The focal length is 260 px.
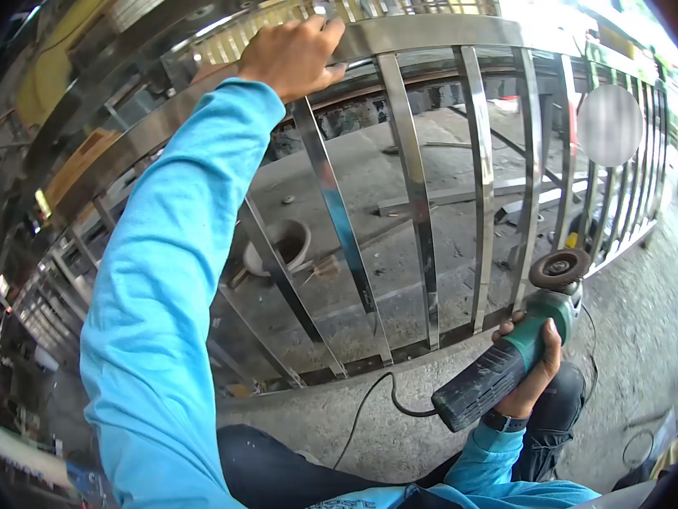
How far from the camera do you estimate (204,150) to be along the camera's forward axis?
0.559 feet

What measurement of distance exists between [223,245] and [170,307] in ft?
0.25

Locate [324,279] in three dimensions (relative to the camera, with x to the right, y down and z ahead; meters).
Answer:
(-0.060, 0.103, 1.059)

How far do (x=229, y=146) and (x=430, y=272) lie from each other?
0.40m

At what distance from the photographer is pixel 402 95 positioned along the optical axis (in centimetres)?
28.5

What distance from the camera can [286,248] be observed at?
109.3cm

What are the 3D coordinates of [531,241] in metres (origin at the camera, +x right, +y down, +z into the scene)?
(0.403, -0.028, 0.437)

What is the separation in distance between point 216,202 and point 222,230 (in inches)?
1.04

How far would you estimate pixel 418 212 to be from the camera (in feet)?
1.27

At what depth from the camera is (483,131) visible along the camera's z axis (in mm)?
319

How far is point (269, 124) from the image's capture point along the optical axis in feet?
0.68

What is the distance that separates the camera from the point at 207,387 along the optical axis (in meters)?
0.18

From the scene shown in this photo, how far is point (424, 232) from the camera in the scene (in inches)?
16.08

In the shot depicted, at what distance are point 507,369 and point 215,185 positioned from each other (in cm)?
33.7

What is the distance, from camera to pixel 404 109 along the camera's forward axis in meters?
0.30

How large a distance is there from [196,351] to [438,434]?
2.373 ft

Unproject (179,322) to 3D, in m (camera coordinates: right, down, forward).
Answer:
(-0.120, 0.051, 0.165)
